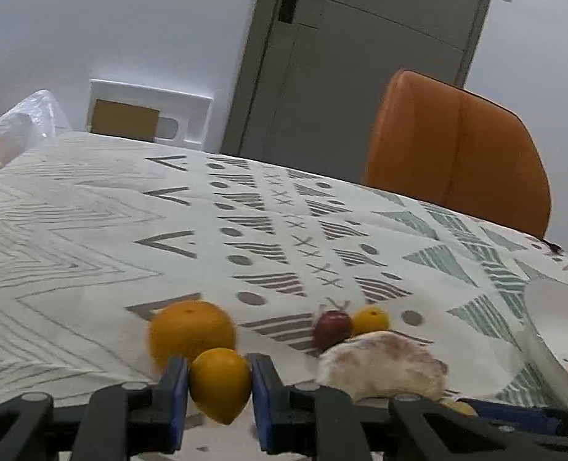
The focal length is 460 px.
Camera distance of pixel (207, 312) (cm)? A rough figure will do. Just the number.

22

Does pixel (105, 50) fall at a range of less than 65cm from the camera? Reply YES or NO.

NO.

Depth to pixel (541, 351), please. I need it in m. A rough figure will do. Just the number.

0.29

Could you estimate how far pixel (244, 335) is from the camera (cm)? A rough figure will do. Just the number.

26

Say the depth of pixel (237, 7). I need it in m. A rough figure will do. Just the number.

1.54

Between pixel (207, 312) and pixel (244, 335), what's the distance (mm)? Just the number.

47

